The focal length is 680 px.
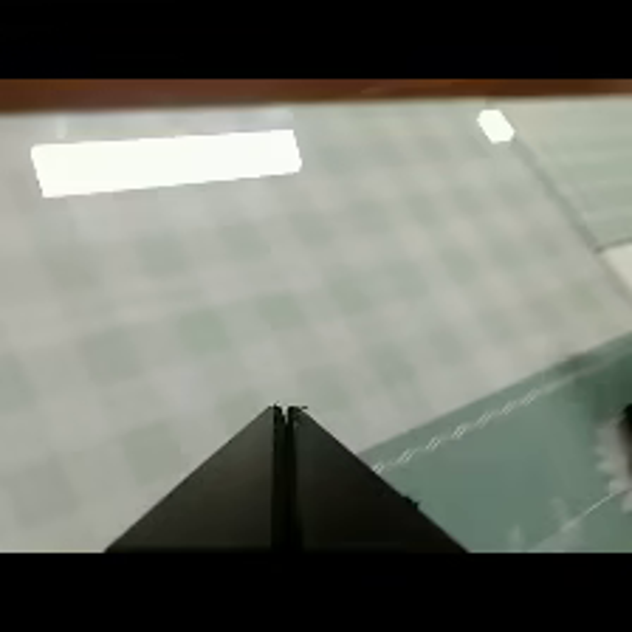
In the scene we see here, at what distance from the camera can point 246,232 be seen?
58.8 cm

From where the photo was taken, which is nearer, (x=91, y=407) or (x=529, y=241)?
(x=91, y=407)

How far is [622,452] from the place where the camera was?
663mm

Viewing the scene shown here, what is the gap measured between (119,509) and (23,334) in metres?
0.14

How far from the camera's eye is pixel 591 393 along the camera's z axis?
2.236 ft

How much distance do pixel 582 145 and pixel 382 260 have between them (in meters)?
0.41

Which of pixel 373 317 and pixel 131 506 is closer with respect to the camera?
pixel 131 506

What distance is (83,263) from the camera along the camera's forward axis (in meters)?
0.51

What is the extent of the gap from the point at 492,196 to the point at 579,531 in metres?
0.36

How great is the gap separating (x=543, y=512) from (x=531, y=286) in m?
0.24

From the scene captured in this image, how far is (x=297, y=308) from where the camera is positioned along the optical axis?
22.52 inches

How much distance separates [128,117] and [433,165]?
0.33 meters

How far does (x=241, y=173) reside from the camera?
60.3 centimetres

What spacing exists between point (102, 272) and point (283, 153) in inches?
8.72

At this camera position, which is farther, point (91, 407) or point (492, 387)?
point (492, 387)

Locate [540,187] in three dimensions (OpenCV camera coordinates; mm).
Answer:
(288, -164, 796)

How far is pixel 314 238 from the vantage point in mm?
616

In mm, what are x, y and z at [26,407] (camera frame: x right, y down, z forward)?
(-173, 52, 437)

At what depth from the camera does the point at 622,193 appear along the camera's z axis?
87.0cm

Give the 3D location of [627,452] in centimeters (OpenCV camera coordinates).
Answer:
(32.8, 12.4, 66.7)

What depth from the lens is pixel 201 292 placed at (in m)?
0.54
